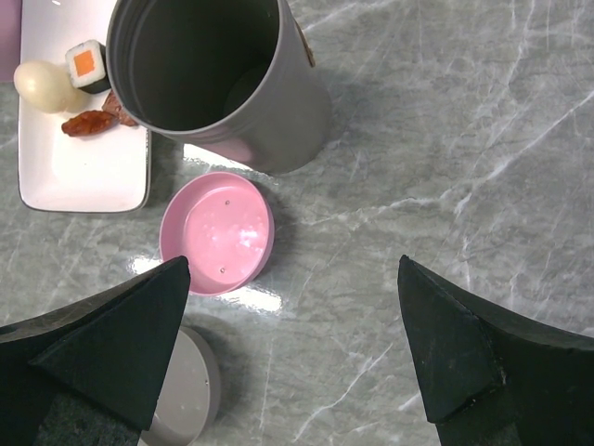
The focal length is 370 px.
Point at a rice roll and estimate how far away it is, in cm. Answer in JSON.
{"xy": [85, 59], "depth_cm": 35.3}
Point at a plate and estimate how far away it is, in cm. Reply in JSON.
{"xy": [94, 174], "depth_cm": 37.4}
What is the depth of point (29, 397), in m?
0.065
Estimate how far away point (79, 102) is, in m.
0.372
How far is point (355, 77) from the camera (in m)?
0.326
